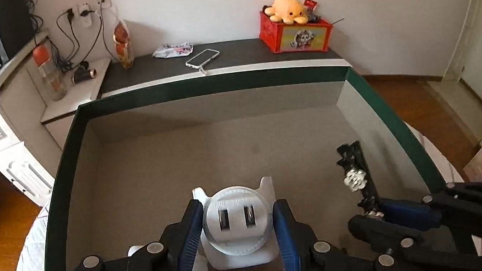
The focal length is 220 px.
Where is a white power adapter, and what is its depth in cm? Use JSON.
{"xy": [237, 235], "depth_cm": 9.9}
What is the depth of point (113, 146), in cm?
19.2
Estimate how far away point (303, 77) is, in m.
0.21
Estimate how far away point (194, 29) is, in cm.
97.1
